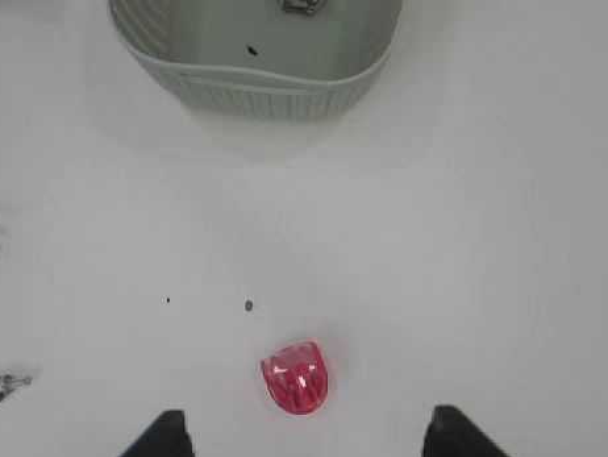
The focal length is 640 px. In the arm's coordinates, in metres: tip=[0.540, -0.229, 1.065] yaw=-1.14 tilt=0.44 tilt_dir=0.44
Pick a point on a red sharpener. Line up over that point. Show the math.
Red sharpener: pixel (295, 377)
Going straight down, the gripper lands at: (296, 339)
Gap right in the picture ≈ -0.001 m
Gap up in the picture ≈ -0.022 m
Picture right, in the arm's axes = (cos(yaw), sin(yaw)) = (cos(-1.14), sin(-1.14)) = (0.418, -0.909)
Picture up, in the arm's axes = (-sin(yaw), cos(yaw)) = (0.909, 0.418)
Move = gap right * picture right + gap up * picture up = -0.001 * (0.418, -0.909) + (-0.022) * (0.909, 0.418) = (-0.020, -0.008) m
Target = tip + move = (0.540, -0.229) + (-0.020, -0.008) = (0.520, -0.237) m
Length of the move = sqrt((-0.020)^2 + (-0.008)^2) = 0.022 m
Lined up to begin with (within 0.02 m)? 0.022 >= 0.02, so no
